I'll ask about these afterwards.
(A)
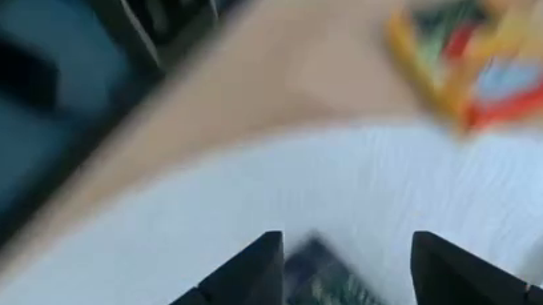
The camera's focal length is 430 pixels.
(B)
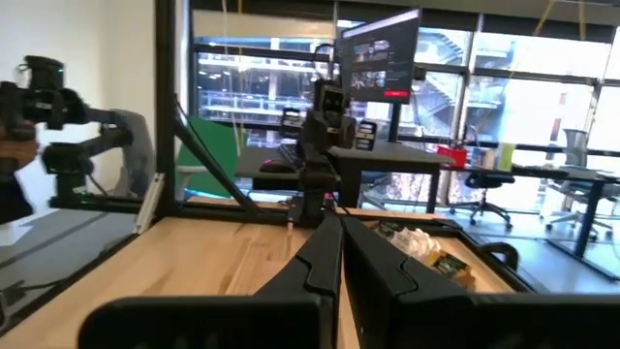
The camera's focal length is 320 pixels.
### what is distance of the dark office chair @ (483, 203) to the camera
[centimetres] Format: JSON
{"answer_cm": 355.1}

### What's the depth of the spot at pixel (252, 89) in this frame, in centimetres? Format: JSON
{"answer_cm": 339.5}

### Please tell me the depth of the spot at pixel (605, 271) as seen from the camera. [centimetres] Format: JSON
{"answer_cm": 254.9}

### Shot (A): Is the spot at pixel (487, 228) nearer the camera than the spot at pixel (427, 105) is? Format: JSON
{"answer": true}

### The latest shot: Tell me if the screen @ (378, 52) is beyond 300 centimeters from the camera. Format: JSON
{"answer": false}

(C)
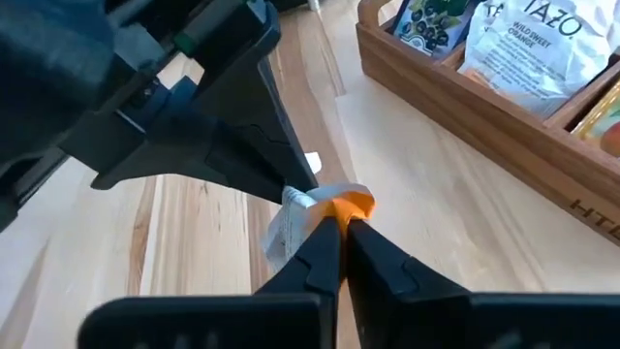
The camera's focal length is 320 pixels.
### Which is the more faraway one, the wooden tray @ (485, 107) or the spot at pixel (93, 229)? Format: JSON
{"answer": "spot at pixel (93, 229)"}

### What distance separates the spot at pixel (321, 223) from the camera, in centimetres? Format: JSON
{"answer_cm": 9.9}

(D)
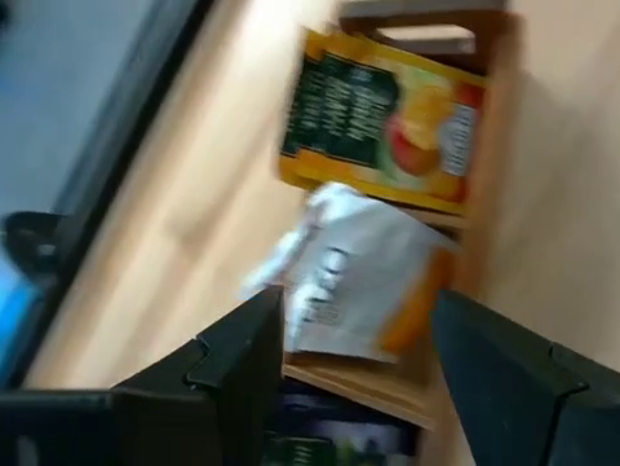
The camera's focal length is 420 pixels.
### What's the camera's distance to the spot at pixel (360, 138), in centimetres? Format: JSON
{"answer_cm": 17.8}

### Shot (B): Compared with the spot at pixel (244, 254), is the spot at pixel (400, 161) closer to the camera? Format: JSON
{"answer": false}

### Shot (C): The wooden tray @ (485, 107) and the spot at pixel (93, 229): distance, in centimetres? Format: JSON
{"answer_cm": 32.3}

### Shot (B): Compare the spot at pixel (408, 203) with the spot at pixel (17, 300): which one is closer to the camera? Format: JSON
{"answer": "spot at pixel (17, 300)"}

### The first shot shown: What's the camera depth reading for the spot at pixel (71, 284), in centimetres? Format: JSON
{"answer_cm": 17.1}

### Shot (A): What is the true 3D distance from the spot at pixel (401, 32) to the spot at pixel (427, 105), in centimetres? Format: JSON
{"answer_cm": 4.6}

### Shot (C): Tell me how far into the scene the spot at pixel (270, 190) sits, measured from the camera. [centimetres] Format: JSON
{"answer_cm": 13.0}

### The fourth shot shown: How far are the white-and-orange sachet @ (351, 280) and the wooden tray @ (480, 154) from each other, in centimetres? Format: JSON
{"answer_cm": 7.0}

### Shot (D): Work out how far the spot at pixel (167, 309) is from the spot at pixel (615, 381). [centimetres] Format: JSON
{"answer_cm": 27.2}

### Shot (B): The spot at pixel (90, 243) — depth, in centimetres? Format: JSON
{"answer_cm": 59.3}

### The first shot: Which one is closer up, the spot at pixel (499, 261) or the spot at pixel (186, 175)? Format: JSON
{"answer": "spot at pixel (499, 261)"}

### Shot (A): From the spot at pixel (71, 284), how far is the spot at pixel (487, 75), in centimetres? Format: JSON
{"answer_cm": 19.3}

